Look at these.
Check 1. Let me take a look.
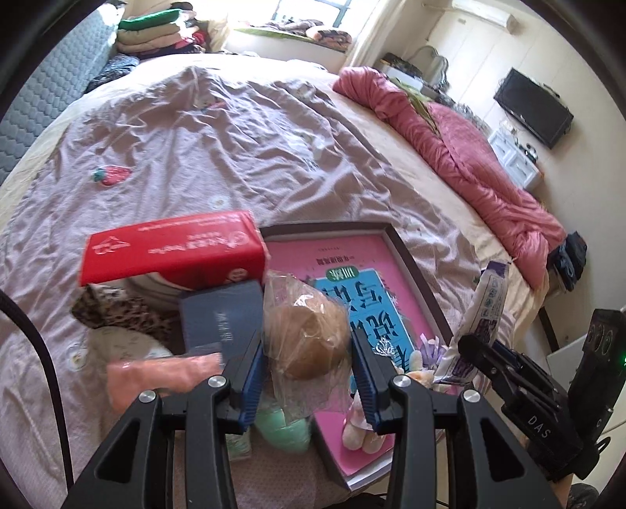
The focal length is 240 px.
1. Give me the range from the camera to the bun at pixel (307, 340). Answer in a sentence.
It's roughly 4 in from the lens.
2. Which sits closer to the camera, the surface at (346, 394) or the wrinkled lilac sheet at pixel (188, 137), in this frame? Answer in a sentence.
The surface at (346, 394) is nearer.
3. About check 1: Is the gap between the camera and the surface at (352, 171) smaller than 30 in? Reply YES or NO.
YES.
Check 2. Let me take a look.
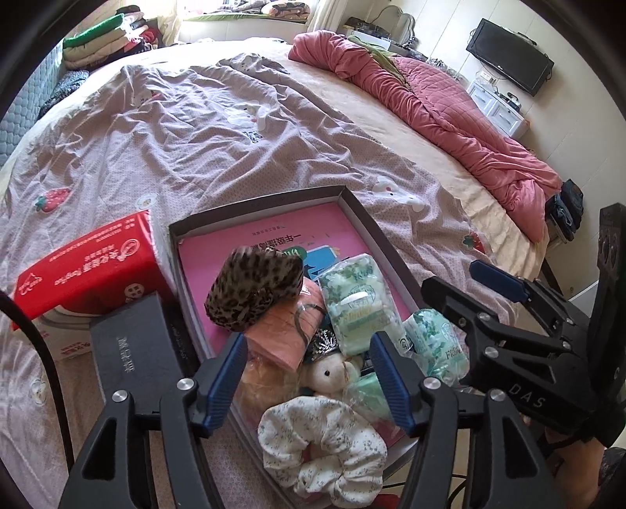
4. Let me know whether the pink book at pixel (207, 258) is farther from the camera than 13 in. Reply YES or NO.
NO.
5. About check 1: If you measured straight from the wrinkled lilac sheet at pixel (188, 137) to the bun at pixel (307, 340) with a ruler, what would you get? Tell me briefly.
approx 18 in
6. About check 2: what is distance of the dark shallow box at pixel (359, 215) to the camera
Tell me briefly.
About 12 in.
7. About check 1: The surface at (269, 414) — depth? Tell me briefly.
Depth: 7 in.
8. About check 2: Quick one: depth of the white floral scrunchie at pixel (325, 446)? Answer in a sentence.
That's 5 in.
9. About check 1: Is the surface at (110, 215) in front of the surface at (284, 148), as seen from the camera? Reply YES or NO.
YES.
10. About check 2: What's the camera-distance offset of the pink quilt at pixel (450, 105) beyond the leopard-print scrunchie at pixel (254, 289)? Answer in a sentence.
That's about 15 in.
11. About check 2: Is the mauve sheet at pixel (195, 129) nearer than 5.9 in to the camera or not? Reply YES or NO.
NO.
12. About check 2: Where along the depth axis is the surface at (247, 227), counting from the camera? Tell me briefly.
Roughly 10 in from the viewpoint.
